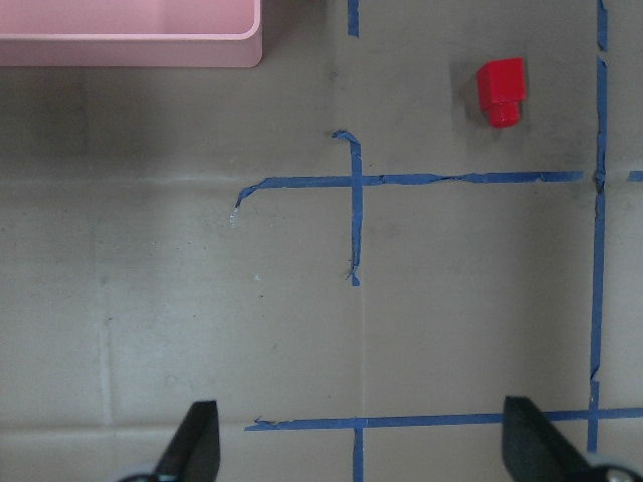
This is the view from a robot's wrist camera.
- how far between the small red plastic brick at pixel x=500, y=88 and point x=532, y=137
1) 106mm
2) 67mm
- 2) 67mm
- depth of the small red plastic brick at pixel x=500, y=88
1) 195mm
2) 602mm
3) 284mm
4) 413mm
- 4) 413mm
- From this vantage point, how far off is point x=372, y=294?
1) 229mm
2) 457mm
3) 324mm
4) 646mm
- 2) 457mm
- Let me check the distance from point x=356, y=424 to point x=372, y=294.
1) 216mm
2) 132mm
3) 80mm
- 2) 132mm
- depth of point x=382, y=85
1) 782mm
2) 249mm
3) 442mm
- 3) 442mm
- Range to point x=356, y=424?
1) 467mm
2) 990mm
3) 2100mm
- 1) 467mm
- Point x=313, y=410 — depth?
1) 465mm
2) 54mm
3) 227mm
4) 111mm
- 1) 465mm
